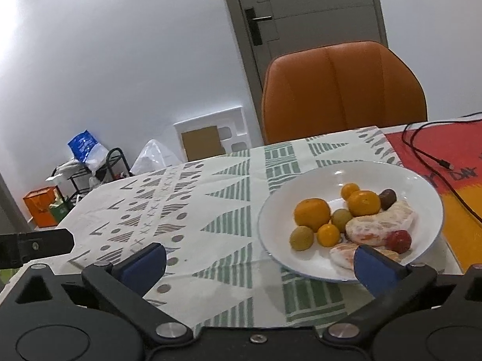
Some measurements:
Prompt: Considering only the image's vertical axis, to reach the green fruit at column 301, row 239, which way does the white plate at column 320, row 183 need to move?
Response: Down.

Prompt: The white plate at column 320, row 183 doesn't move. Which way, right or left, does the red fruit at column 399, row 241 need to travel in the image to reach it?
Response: Left.

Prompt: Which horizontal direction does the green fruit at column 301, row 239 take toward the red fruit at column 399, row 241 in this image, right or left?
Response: Right.

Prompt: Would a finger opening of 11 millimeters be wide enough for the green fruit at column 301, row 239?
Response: No.

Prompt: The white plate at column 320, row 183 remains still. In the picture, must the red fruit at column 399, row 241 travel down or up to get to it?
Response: Up.

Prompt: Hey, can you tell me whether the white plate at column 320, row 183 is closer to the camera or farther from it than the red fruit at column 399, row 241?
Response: Farther.

